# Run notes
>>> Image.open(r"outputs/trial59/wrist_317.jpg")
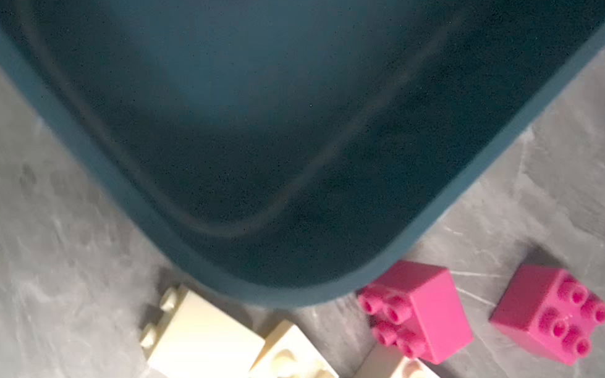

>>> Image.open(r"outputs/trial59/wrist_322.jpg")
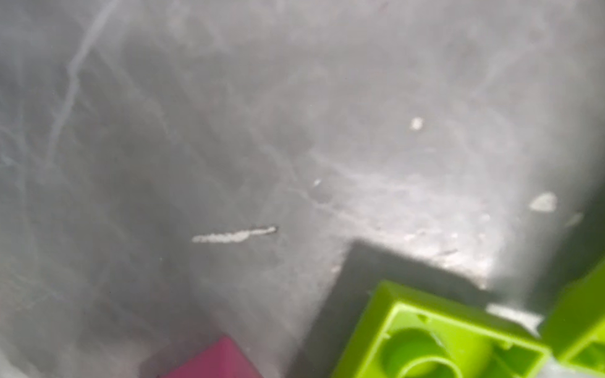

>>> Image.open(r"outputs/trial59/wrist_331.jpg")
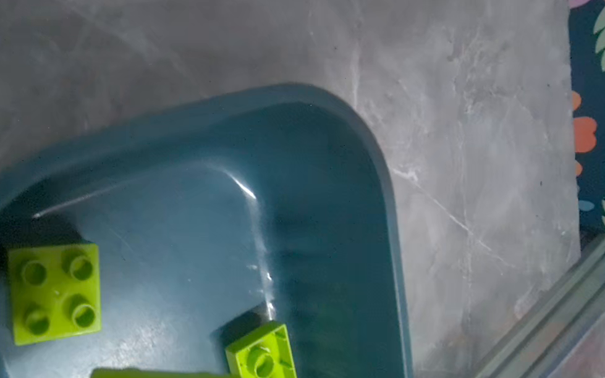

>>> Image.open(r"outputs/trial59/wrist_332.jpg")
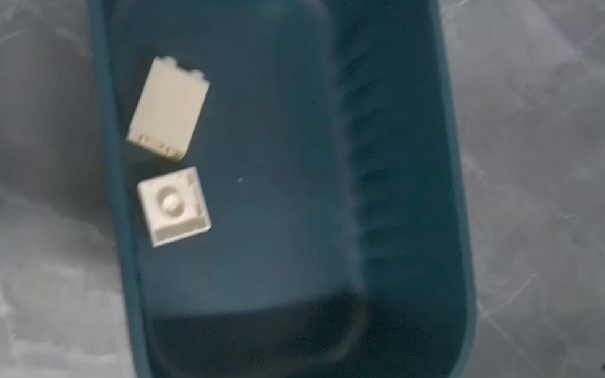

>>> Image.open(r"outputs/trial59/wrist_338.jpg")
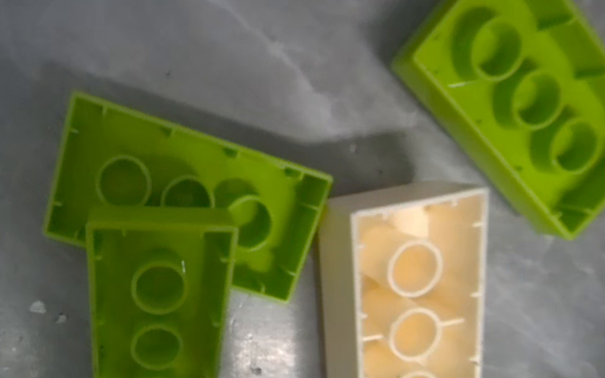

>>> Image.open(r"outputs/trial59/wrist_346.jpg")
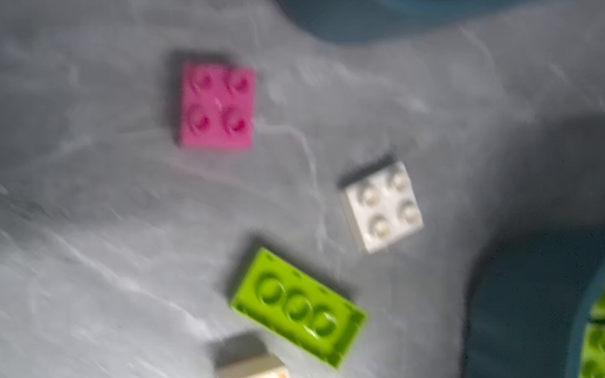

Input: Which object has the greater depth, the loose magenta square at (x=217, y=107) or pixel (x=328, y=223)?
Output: pixel (x=328, y=223)
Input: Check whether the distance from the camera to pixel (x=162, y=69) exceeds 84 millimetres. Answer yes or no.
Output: yes
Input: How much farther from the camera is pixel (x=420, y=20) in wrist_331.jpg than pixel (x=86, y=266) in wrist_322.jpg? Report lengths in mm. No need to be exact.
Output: 210 millimetres
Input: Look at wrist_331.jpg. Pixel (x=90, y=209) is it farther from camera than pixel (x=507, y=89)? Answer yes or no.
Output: no
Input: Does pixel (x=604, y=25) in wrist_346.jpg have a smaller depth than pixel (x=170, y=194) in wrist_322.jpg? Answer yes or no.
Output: no
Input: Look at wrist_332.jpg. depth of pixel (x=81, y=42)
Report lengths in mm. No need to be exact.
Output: 213 millimetres
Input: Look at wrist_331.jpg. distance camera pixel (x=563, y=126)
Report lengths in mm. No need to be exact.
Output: 435 millimetres
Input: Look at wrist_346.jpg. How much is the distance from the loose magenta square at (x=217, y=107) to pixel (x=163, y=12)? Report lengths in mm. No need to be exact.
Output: 53 millimetres
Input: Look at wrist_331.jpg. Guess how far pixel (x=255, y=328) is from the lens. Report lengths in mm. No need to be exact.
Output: 206 millimetres
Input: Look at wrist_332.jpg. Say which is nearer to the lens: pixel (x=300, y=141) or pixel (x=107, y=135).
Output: pixel (x=107, y=135)
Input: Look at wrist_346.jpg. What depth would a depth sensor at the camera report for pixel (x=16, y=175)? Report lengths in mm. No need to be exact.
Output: 168 millimetres
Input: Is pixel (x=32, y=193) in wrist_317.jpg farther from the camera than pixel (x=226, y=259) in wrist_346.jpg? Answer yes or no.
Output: no
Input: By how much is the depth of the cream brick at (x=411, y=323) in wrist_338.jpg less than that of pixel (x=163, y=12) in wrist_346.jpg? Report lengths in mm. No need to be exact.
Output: 86 millimetres
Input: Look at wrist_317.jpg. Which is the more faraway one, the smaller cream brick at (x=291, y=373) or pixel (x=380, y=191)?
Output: the smaller cream brick at (x=291, y=373)
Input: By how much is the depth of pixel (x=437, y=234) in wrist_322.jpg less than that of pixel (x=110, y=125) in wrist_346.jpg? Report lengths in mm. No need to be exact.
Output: 86 millimetres
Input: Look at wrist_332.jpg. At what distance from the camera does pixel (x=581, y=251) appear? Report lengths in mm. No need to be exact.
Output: 368 millimetres
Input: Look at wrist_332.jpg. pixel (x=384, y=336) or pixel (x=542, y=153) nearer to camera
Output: pixel (x=384, y=336)
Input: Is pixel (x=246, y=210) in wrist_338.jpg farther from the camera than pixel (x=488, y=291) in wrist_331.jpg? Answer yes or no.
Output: no
